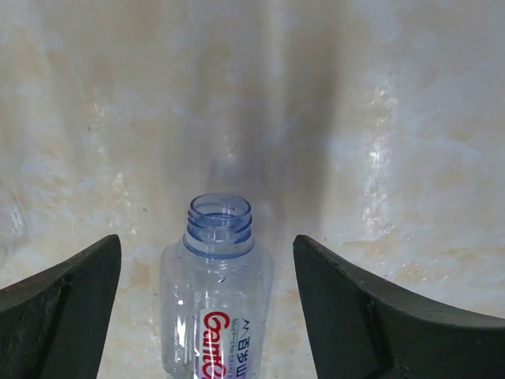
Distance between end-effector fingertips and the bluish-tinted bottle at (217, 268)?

1.6 centimetres.

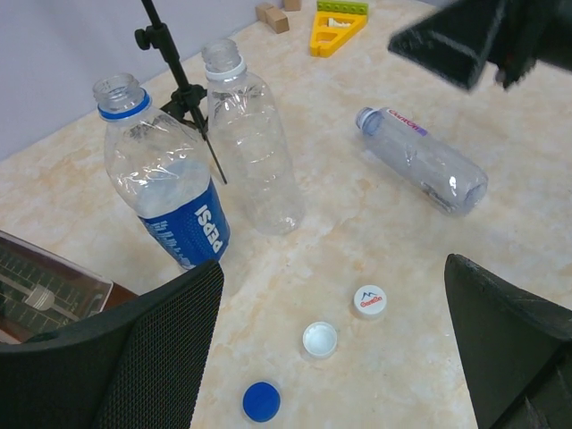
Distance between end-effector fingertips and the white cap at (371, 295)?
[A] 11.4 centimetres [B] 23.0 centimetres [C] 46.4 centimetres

B

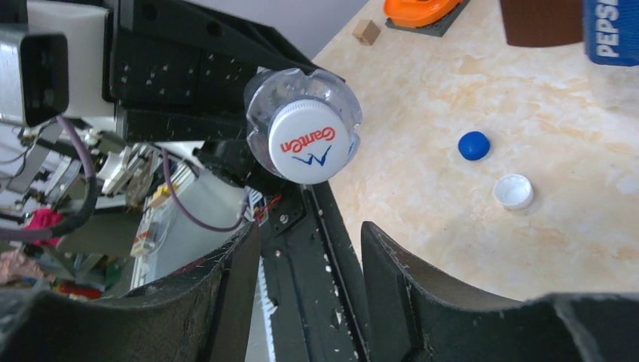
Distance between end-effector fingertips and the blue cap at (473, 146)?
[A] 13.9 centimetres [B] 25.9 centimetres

B

